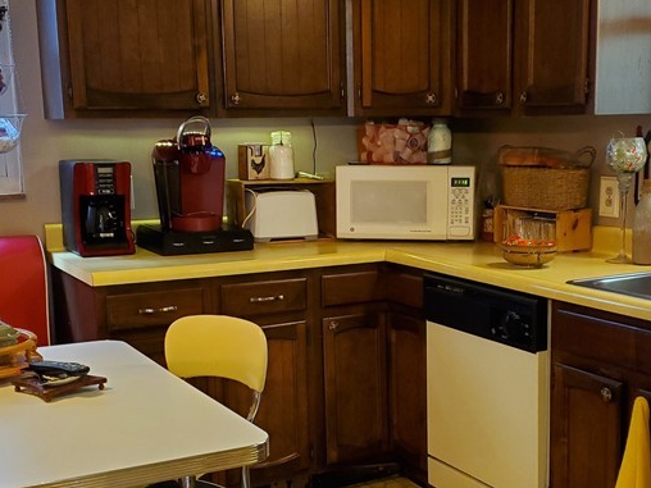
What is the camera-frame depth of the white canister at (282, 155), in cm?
380.5
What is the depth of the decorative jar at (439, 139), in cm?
392.7
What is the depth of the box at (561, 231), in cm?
360.1
